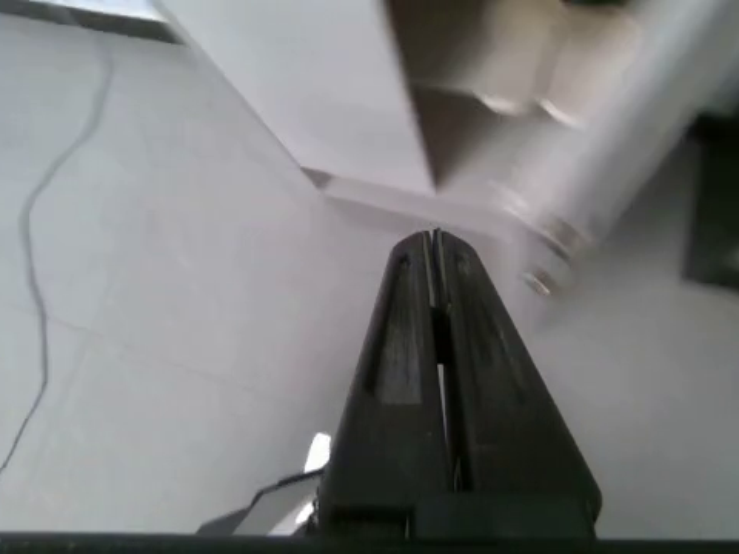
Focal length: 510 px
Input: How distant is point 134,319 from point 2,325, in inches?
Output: 13.9
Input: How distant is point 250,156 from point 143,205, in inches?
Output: 10.2
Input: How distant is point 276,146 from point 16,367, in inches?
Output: 29.2
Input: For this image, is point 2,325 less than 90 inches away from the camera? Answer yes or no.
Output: Yes.
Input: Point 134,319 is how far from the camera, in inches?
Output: 41.3
